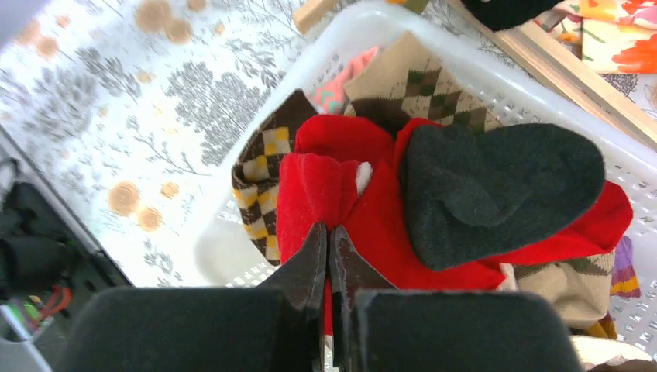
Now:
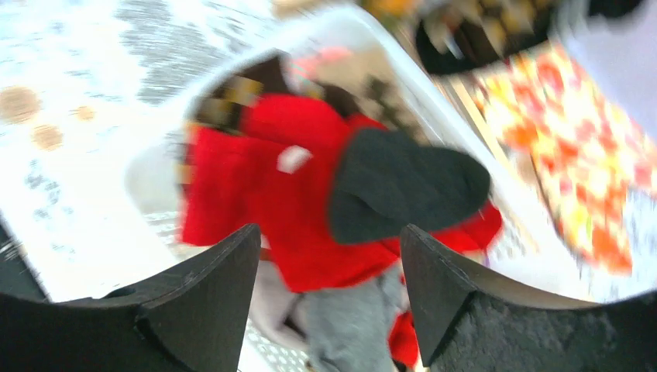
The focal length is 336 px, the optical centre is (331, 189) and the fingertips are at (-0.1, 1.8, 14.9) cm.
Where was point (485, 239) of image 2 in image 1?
[609, 237]
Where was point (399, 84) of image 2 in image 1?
[442, 66]
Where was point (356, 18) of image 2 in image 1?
[373, 12]
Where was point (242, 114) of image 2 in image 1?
[282, 161]
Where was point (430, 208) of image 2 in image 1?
[527, 210]
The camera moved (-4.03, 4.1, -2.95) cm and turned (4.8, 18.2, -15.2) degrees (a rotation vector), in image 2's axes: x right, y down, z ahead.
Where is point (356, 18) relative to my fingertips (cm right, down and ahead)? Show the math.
Same point in image 1: (373, 12)
Lens distortion: small
With the camera's turn undone = (373, 12) rotated by (-4.8, -18.2, 15.2) degrees = (307, 50)
Shift in x = 307 - 356 = -49 px
Pixels from centre = 307 - 331 = -24 px
Depth = (focal length · move right - pixels from centre · move ahead) / shift = (336 · (-4.03) - (-24) · (-2.95)) / (-49) = (-1354.08 - 70.8) / (-49) = -1424.88 / (-49) = 29.1 cm
Right of the camera ≈ 2.1 cm
Down from the camera ≈ -15.0 cm
From the fingertips = (right, down, depth) - fingertips = (2.1, -15.0, 29.1) - (-0.1, 1.8, 14.9) = (2.2, -16.8, 14.2) cm
Between the fingers? no
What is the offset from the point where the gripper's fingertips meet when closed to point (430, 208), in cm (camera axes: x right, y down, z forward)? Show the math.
Same point in image 1: (527, 210)
Lens distortion: small
With the camera's turn undone = (527, 210) rotated by (-4.8, -18.2, 15.2) degrees = (391, 267)
Shift in y = 267 - 208 = 59 px
Pixels from centre = 267 - 189 = 78 px
Depth = (focal length · move down - pixels from centre · move ahead) / shift = (336 · 4.1 - 78 · (-2.95)) / 59 = (1377.6 - (-230.1)) / 59 = 1607.7 / 59 = 27.2 cm
Right of the camera = (x - centre x) · depth / focal length = (430 - 331) · 27.2 / 336 = 8.0 cm
Down from the camera = (y - centre y) · depth / focal length = (208 - 189) · 27.2 / 336 = 1.5 cm
From the fingertips = (right, down, depth) - fingertips = (8.0, 1.5, 27.2) - (-0.1, 1.8, 14.9) = (8.1, -0.3, 12.3) cm
Between the fingers? no
